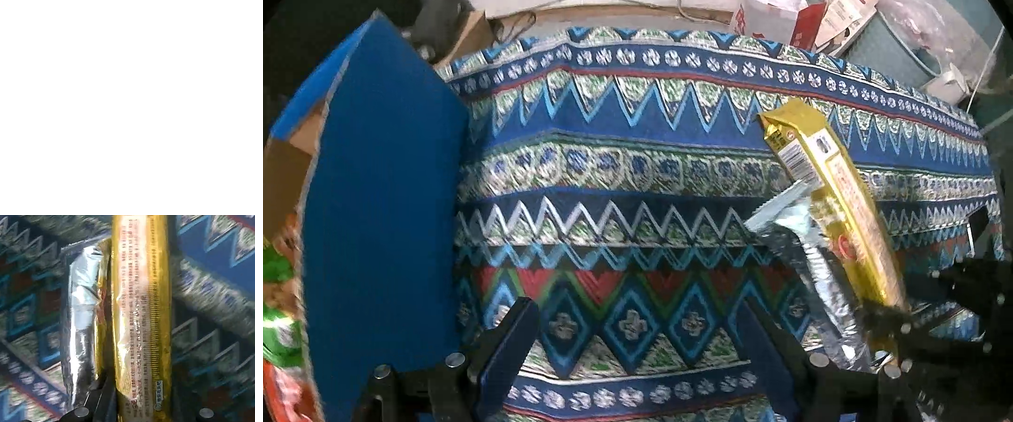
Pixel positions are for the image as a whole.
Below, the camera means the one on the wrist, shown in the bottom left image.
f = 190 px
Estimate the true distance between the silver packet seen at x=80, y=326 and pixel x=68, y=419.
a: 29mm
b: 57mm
b

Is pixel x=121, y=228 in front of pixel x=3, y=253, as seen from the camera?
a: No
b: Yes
b

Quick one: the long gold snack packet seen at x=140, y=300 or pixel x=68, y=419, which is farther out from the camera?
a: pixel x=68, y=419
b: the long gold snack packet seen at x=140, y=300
b

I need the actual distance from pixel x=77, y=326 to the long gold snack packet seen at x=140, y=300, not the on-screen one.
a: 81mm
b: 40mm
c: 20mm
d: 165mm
b

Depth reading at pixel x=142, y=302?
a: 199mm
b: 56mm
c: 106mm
c

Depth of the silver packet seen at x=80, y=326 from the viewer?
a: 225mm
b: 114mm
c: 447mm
b

